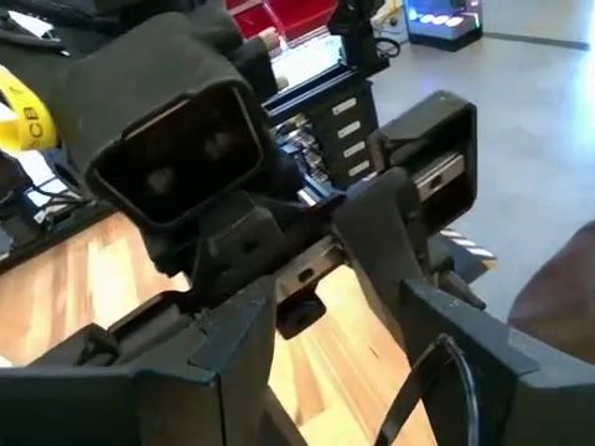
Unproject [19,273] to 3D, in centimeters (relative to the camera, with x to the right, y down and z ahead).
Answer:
(-42.4, 7.7, 61.2)

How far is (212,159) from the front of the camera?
127 millimetres

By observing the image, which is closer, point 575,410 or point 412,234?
point 575,410

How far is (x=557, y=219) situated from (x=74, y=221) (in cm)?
136.9

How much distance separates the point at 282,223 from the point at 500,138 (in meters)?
1.87

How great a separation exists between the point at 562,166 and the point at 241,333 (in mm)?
1746

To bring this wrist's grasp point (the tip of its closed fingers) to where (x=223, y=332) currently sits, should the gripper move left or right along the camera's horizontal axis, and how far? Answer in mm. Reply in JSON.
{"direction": "left", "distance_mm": 25}

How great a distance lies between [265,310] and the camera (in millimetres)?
85

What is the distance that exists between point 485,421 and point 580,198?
1.57 meters

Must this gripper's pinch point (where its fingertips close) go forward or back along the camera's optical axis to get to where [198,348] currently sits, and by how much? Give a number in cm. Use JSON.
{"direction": "back", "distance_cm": 4.3}

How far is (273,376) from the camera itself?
1.099 ft

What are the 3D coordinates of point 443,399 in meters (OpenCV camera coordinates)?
(0.029, 0.036, 0.080)

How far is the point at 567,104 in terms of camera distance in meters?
1.78

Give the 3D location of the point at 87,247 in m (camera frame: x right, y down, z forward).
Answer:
(-0.316, 0.036, 0.605)

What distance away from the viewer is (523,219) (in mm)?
1336

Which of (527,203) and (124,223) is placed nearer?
(124,223)

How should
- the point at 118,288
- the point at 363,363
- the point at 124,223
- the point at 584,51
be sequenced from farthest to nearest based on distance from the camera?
the point at 584,51, the point at 124,223, the point at 118,288, the point at 363,363

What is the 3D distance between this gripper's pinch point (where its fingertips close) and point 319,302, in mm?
50

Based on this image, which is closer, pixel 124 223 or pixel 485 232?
pixel 124 223

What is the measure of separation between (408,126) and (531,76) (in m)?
2.40

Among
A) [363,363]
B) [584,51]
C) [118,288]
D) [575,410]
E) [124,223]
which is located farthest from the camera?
[584,51]

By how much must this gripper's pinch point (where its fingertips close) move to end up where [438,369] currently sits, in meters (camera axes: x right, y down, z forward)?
(0.017, 0.010, -0.028)

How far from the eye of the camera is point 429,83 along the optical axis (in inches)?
92.13

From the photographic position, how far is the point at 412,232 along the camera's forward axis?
0.462 feet

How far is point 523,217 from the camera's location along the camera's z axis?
4.416 ft

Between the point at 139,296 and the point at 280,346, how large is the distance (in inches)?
8.12

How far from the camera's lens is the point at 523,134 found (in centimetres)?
170.8
